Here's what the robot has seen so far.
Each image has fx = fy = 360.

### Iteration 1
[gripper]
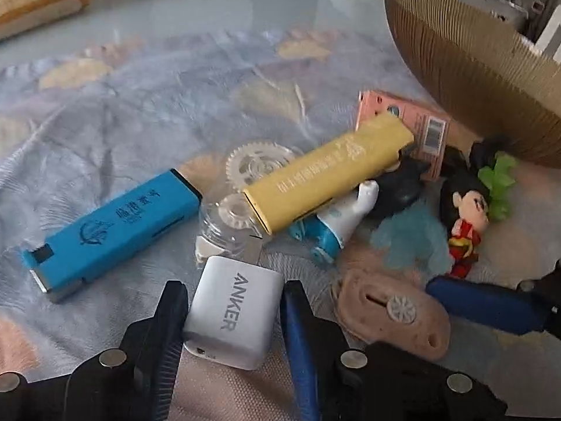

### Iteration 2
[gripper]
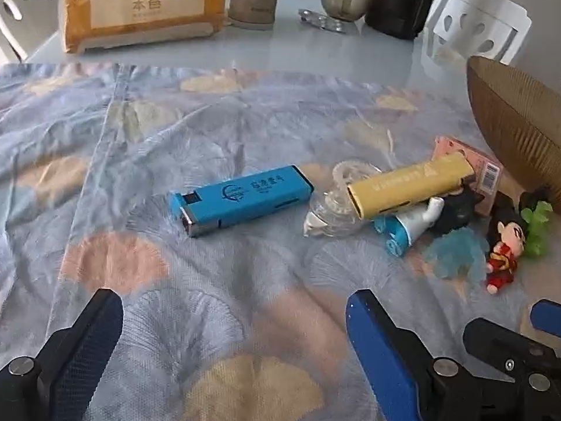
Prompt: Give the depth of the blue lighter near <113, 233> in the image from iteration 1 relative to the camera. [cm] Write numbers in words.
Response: Fourteen centimetres.

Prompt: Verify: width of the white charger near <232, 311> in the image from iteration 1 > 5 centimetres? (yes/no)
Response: No.

